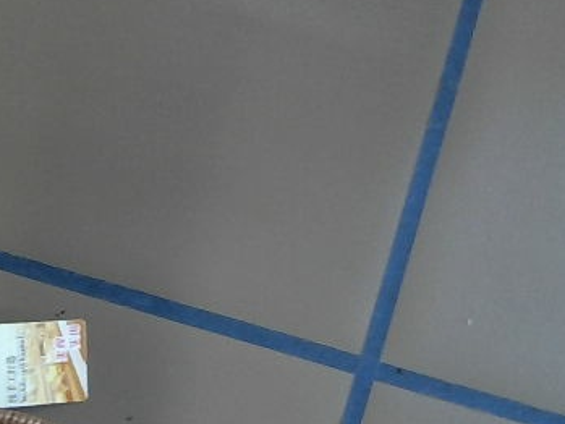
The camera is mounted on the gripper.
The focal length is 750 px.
For this image, determine the depth of pixel 390,390. Reply in plain English.
About 15 in from the camera.
Say the depth of pixel 217,47. Reply in plain English.
It's roughly 15 in from the lens.
Camera-to-pixel 528,313 range? Reply in plain English.
Somewhere near 16 in.
What depth would a depth sensor at the camera report for pixel 7,75? Reply in plain English.
The camera is 15 in from pixel 7,75.
